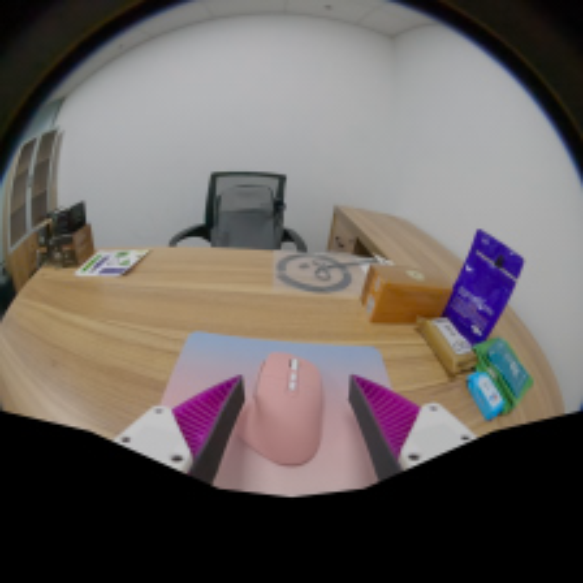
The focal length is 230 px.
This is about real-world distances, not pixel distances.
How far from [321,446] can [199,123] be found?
180.3 centimetres

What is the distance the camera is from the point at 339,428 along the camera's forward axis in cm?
19.5

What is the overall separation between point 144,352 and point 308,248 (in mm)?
1594

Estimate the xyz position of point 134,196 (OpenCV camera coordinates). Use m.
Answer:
(-1.276, -0.764, 1.383)

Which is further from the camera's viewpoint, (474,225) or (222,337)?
(474,225)

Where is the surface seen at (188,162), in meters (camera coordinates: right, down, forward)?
(-0.745, -0.926, 1.326)

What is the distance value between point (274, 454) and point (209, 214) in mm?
1181

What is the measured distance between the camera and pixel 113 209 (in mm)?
1398

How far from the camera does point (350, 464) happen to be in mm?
160

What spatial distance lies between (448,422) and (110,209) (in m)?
2.251

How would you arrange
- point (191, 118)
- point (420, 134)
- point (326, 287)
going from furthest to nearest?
1. point (191, 118)
2. point (420, 134)
3. point (326, 287)

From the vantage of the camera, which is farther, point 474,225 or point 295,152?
point 295,152

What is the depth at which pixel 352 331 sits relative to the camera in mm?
330

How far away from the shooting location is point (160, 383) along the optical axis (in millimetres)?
211

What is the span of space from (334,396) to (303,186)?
153.8cm

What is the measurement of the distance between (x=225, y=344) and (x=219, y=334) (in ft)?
0.083

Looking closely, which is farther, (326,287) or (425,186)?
(425,186)

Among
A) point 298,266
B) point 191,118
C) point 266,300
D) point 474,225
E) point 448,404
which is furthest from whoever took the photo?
point 191,118

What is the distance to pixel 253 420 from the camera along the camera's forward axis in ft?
0.590

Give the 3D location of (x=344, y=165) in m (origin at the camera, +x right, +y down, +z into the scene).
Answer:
(0.380, -0.904, 1.430)

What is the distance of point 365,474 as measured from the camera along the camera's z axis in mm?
148

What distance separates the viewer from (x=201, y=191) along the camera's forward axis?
1453 mm

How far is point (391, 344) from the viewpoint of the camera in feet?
1.022
